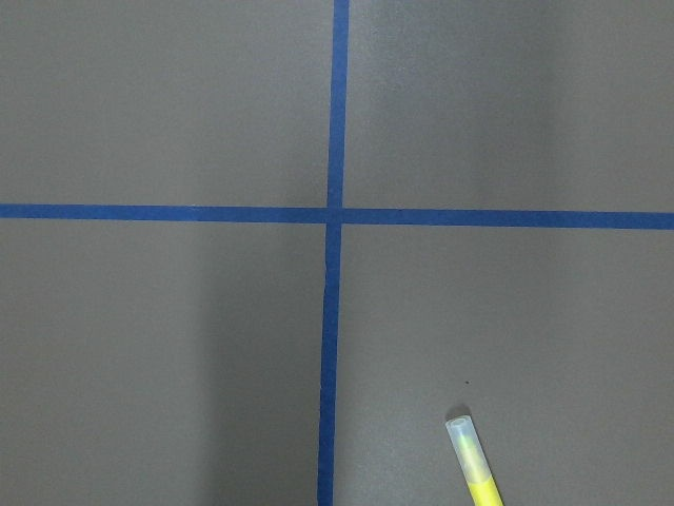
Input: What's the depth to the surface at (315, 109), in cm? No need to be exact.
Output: 31 cm
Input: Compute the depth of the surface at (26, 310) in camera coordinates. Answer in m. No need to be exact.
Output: 0.34 m
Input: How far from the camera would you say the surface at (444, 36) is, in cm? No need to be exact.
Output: 31 cm
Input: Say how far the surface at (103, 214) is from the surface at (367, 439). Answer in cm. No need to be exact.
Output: 23 cm
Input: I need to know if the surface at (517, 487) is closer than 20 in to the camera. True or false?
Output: true
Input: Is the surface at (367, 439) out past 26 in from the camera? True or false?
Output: false
